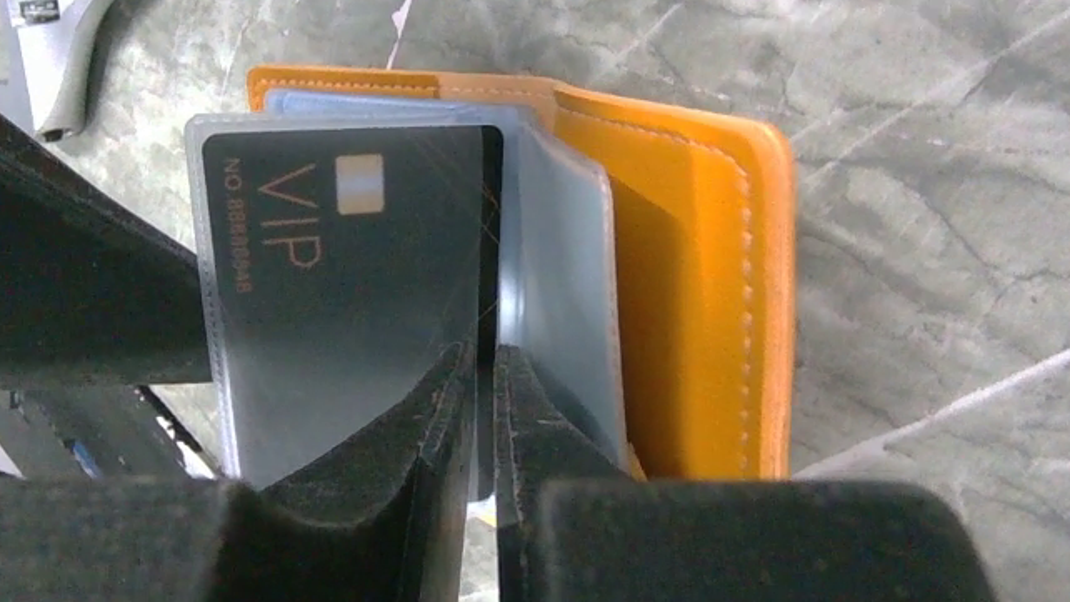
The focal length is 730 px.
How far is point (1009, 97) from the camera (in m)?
0.097
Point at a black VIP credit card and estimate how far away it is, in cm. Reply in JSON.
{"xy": [354, 209], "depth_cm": 13.2}
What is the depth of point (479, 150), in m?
0.137
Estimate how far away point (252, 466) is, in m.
0.141
